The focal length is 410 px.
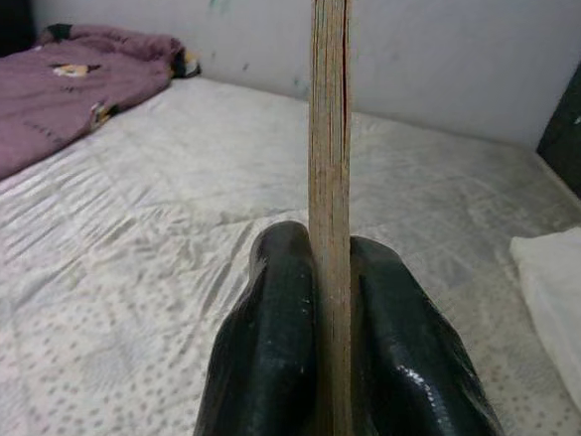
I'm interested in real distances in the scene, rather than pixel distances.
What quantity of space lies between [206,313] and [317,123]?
0.497 metres

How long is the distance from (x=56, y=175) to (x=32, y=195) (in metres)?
0.079

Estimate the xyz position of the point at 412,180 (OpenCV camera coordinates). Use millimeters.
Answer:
(307, -95, 1009)

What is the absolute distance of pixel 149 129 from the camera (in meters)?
1.013

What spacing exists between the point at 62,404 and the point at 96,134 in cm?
69.2

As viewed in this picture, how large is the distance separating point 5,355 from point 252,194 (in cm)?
49.0

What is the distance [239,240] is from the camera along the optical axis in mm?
690

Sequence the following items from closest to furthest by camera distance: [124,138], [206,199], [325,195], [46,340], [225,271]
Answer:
[325,195], [46,340], [225,271], [206,199], [124,138]

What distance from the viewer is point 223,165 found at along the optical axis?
0.915m

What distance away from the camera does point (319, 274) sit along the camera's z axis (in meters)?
0.077

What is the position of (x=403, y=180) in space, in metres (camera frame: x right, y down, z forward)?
(0.282, -0.094, 1.000)

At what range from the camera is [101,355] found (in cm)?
46.8

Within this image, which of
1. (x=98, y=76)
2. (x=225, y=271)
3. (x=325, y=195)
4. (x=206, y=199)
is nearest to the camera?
(x=325, y=195)

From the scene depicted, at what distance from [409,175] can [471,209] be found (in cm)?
17.7

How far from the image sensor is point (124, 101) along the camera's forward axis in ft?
3.605

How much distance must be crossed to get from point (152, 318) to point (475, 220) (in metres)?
0.701

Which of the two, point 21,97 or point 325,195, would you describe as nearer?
point 325,195

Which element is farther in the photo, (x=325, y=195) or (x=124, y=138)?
(x=124, y=138)

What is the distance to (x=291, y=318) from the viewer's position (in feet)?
0.204

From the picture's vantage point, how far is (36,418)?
0.401 meters

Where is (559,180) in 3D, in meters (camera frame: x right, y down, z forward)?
(0.782, -0.110, 1.153)

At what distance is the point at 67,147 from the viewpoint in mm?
876

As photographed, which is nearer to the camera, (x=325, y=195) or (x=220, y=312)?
(x=325, y=195)
